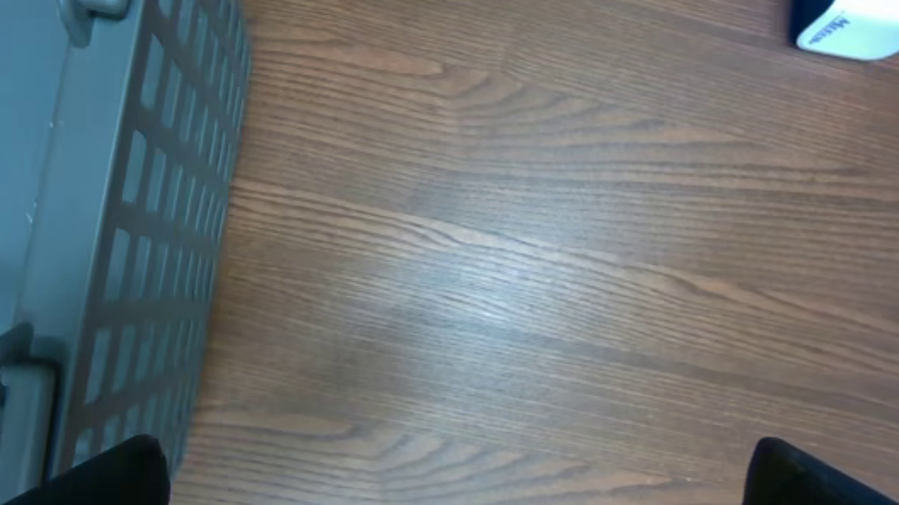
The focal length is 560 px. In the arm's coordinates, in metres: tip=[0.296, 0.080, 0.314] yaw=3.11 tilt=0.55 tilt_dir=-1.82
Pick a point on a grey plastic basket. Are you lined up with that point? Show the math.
Grey plastic basket: at (74, 94)
Going straight down, the gripper lands at: (391, 349)
Error right in the picture: about -0.108 m
Error up in the picture: about 0.094 m
Picture right, in the arm's axes = (cos(yaw), sin(yaw)) = (cos(3.11), sin(3.11)) = (-1.000, 0.032)
Picture up, in the arm's axes = (-sin(yaw), cos(yaw)) = (-0.032, -1.000)
Move = error right * picture right + error up * picture up = -0.108 * (-1.000, 0.032) + 0.094 * (-0.032, -1.000) = (0.105, -0.097) m
New position = tip + move = (0.296, 0.080) + (0.105, -0.097) = (0.401, -0.017) m
Length of the move = sqrt(0.105^2 + (-0.097)^2) = 0.143 m
Lined up (within 0.02 m)? 0.143 >= 0.02, so no
